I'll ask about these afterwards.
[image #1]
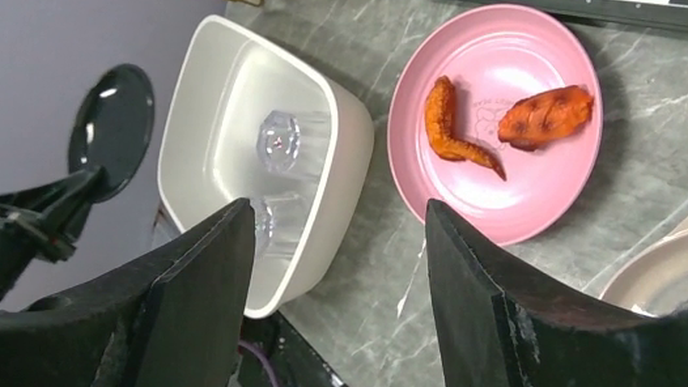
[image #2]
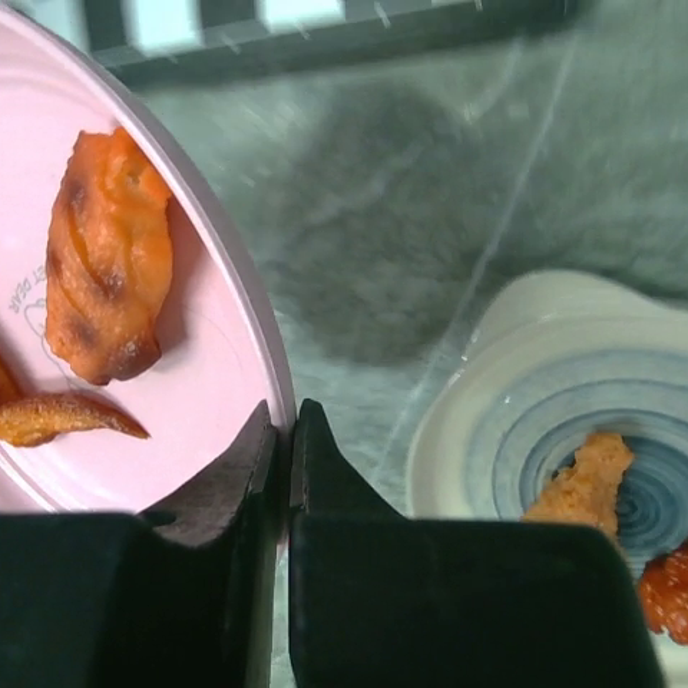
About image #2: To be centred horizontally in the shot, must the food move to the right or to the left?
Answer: right
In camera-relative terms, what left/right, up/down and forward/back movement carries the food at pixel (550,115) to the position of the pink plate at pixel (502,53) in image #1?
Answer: left 1.8 cm; up 5.7 cm; forward 6.0 cm
